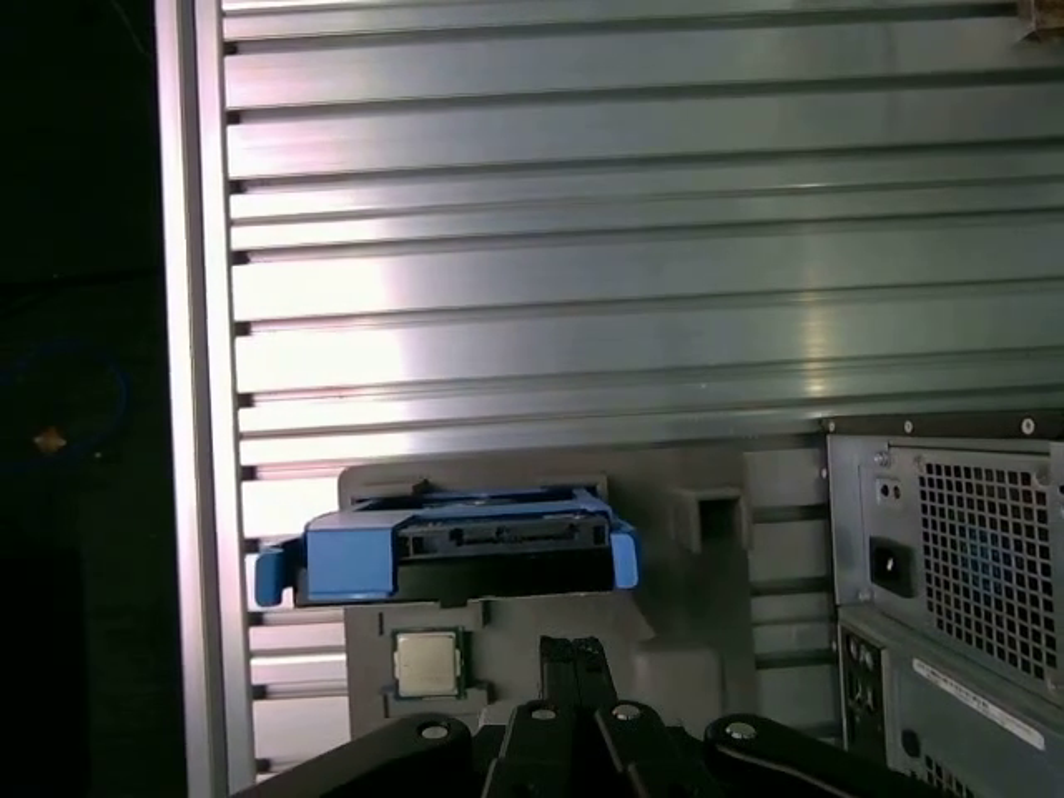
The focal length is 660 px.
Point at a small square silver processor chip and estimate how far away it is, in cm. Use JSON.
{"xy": [426, 655], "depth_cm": 33.6}
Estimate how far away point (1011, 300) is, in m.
0.366
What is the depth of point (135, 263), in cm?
116.2
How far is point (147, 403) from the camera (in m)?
1.152
